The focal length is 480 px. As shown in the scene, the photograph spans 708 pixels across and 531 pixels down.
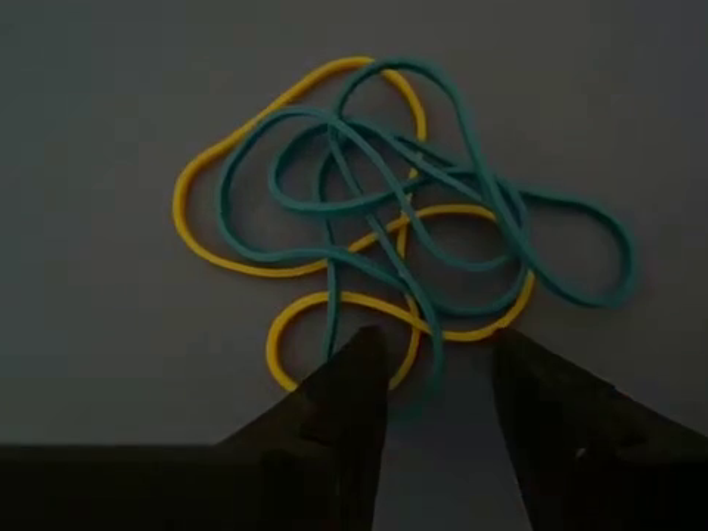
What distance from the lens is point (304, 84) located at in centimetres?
11.9

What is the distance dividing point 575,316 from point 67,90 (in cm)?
13.9

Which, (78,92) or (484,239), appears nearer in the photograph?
(484,239)

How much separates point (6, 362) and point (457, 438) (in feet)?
0.358

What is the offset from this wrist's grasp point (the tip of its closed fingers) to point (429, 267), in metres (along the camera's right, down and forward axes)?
(-0.003, -0.020, 0.002)

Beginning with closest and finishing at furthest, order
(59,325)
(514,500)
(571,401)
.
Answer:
(571,401), (514,500), (59,325)

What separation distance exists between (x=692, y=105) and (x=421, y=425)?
0.100 metres

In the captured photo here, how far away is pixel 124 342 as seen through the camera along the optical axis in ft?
0.390

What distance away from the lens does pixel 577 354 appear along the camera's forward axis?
103 millimetres

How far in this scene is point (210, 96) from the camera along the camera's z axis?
0.124 meters

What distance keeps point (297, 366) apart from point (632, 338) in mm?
77

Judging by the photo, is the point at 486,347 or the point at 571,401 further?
the point at 486,347

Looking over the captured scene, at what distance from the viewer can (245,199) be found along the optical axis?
119 mm

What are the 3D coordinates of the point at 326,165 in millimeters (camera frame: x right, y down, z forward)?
(-6, -24, 116)

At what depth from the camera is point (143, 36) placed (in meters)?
0.129

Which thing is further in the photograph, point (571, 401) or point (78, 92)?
point (78, 92)

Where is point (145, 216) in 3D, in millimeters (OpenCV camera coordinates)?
(-51, -12, 122)

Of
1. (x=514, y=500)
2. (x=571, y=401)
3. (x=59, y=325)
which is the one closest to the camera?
(x=571, y=401)

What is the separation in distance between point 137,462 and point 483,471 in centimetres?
8.6

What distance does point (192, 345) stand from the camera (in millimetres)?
116

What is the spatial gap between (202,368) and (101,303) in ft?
0.099

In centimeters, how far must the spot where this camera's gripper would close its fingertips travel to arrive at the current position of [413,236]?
2.8

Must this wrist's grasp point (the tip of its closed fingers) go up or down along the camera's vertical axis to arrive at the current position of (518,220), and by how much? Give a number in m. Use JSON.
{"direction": "up", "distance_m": 0.031}

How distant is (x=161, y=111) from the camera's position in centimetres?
12.6

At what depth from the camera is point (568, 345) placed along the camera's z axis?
103 millimetres

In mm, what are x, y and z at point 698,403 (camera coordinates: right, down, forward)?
(76, 31, 98)

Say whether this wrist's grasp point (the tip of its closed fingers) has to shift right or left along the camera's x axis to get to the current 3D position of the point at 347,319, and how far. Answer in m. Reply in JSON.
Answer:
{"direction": "left", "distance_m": 0.022}
